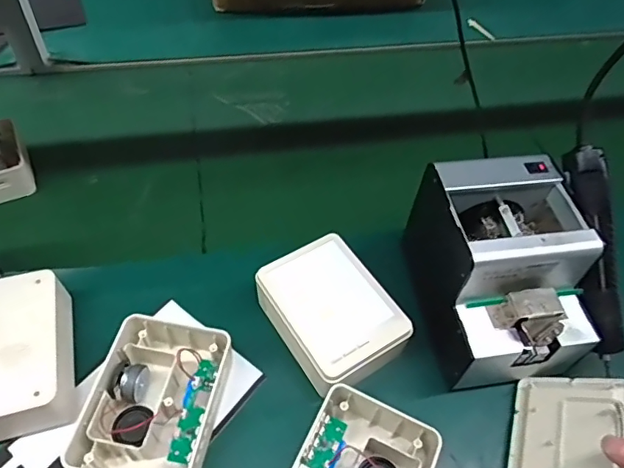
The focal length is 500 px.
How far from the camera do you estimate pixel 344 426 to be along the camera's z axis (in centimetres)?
45.0

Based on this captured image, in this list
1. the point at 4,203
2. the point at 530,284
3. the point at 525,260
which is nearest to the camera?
the point at 525,260

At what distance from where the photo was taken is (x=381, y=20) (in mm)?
876

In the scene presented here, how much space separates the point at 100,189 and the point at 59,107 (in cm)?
22.6

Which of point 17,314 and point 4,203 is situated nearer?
point 17,314

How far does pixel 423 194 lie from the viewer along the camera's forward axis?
51.1 cm

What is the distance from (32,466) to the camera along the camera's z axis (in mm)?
440

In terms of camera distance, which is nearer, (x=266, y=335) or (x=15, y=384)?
(x=15, y=384)

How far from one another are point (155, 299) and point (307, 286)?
6.60 inches

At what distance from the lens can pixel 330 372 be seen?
45.3 cm

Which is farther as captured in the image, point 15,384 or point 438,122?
point 438,122

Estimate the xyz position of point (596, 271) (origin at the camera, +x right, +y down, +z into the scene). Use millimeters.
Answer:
(270, 35, 480)

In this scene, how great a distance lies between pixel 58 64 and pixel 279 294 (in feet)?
1.922

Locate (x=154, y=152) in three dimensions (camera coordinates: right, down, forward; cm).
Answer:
(-22.1, -11.4, 70.9)

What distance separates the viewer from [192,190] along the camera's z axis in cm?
66.1

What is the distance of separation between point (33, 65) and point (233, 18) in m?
0.357

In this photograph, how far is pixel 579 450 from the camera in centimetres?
42.5

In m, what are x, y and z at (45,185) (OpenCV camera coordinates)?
(-0.352, -0.065, 0.668)

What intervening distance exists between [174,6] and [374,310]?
73.3cm

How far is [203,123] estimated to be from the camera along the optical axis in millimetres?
754

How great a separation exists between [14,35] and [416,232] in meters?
0.664

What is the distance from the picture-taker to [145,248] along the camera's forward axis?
0.623 metres

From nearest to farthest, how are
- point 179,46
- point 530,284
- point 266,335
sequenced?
point 530,284, point 266,335, point 179,46
